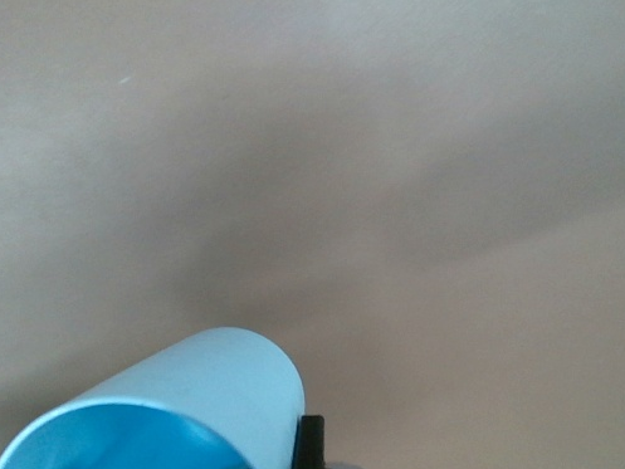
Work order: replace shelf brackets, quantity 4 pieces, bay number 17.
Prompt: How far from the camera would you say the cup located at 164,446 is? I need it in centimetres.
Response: 17.9 cm

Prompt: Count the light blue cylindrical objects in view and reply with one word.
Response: One

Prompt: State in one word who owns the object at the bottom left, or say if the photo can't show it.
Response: Unknown

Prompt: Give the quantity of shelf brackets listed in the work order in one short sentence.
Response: The work order lists 4 pieces.

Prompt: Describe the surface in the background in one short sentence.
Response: It is a plain, greyish-beige surface with soft shadows across it.

